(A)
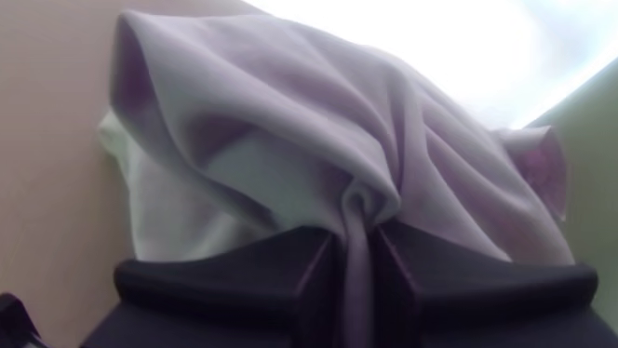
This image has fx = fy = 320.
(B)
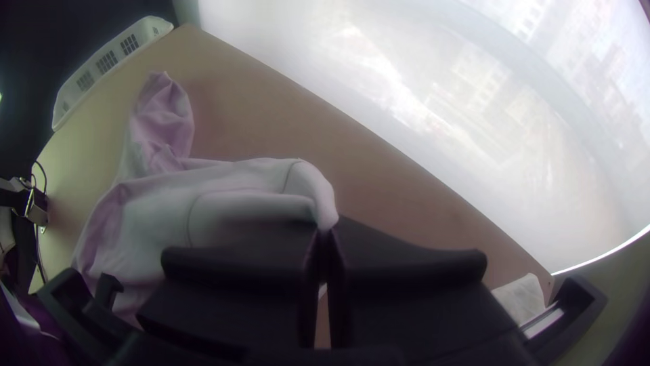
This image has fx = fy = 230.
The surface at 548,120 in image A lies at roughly 48.6 cm from the camera.
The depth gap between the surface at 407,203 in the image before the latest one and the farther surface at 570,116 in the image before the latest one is 34.5 cm.
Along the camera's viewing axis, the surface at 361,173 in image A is 8.7 cm out.
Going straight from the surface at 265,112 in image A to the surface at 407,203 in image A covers 5.0 cm.
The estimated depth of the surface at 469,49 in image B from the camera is 36.5 cm.
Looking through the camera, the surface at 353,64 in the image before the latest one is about 10.2 cm away.
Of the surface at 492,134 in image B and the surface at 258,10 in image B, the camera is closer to the surface at 492,134 in image B.
